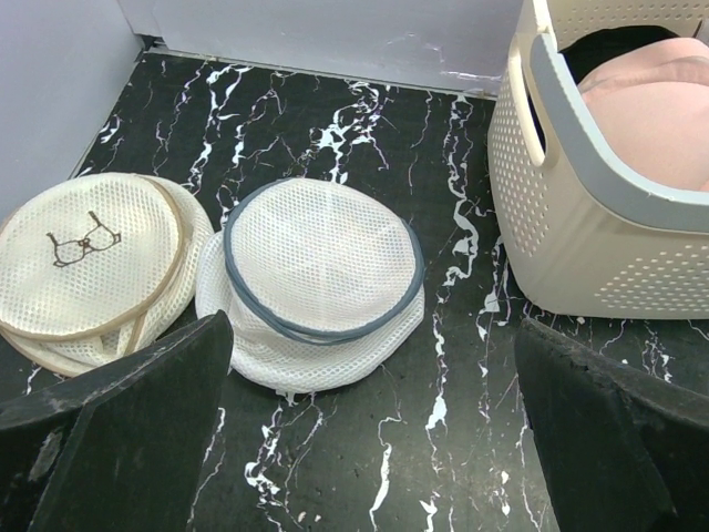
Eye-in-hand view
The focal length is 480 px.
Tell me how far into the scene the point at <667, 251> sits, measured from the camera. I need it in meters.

0.291 meters.

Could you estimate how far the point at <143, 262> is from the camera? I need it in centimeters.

41.4 centimeters.

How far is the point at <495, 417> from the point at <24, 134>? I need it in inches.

19.7 inches.

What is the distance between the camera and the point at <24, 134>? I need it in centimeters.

46.7 centimeters.

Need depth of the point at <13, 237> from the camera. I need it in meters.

0.415 meters.

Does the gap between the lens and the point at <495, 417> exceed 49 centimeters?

No.

